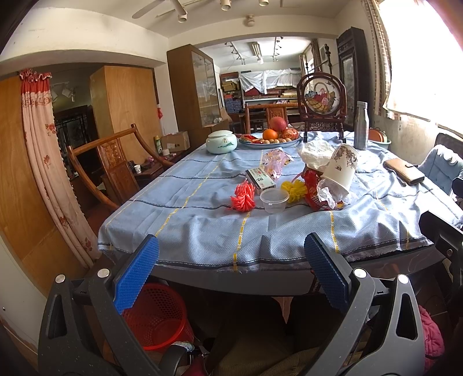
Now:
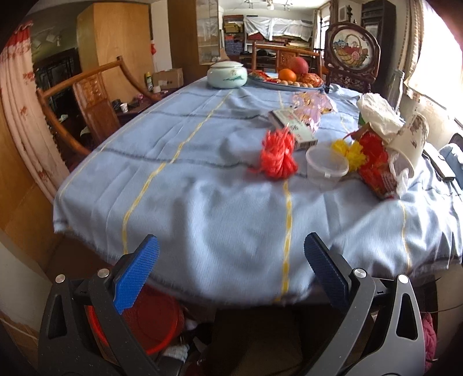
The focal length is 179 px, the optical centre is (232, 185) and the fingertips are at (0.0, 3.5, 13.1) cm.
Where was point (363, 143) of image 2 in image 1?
[305, 178]
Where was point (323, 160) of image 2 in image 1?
[272, 196]
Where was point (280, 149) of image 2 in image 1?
[242, 194]
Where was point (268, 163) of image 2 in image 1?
[235, 203]
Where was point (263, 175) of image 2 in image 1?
[235, 211]
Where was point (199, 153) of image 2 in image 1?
[199, 202]
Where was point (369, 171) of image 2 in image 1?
[309, 197]
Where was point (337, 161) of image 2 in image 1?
[281, 195]
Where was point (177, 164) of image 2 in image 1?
[185, 209]
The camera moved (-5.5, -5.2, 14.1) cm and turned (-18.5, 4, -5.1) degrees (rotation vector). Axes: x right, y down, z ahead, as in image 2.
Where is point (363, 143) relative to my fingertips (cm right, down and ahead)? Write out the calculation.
Same point in image 1: (305, 178)
Lens distortion: too large to triangulate
Estimated depth ≈ 20.5 cm
Right of the camera ≈ 19.2 cm
Down from the camera ≈ -6.2 cm
Offset = (right, down, depth) − fingertips = (19.2, -6.2, 20.5) − (0.0, 3.5, 13.1) = (19.2, -9.7, 7.4) cm
Between the fingers? no
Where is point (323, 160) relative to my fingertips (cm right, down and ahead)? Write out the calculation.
Same point in image 1: (272, 196)
Lens distortion: too large to triangulate
Estimated depth ≈ 19.8 cm
Right of the camera ≈ 11.3 cm
Down from the camera ≈ -3.0 cm
Offset = (right, down, depth) − fingertips = (11.3, -3.0, 19.8) − (0.0, 3.5, 13.1) = (11.3, -6.5, 6.7) cm
Between the fingers? no
